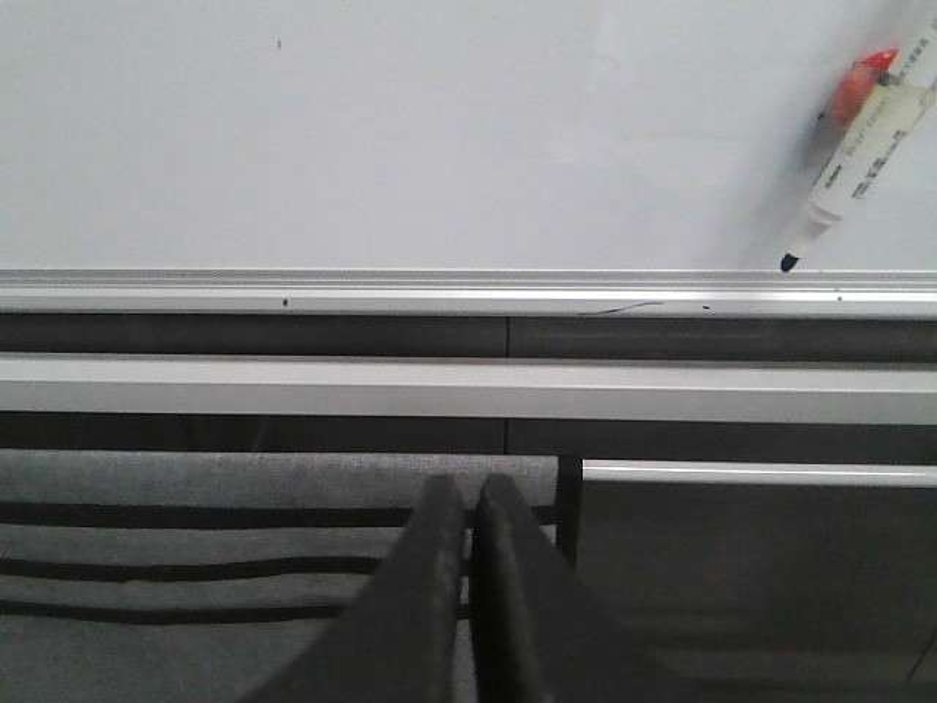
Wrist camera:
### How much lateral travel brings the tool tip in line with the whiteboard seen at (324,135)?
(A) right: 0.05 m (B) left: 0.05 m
(B) left: 0.05 m

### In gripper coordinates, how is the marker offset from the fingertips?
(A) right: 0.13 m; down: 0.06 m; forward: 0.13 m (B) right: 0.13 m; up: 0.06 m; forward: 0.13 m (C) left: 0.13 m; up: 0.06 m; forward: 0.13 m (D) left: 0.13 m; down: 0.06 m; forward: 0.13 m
(B) right: 0.13 m; up: 0.06 m; forward: 0.13 m

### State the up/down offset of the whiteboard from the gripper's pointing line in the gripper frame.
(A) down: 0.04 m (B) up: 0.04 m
(B) up: 0.04 m

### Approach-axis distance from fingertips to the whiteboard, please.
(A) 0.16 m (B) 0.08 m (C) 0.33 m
(A) 0.16 m

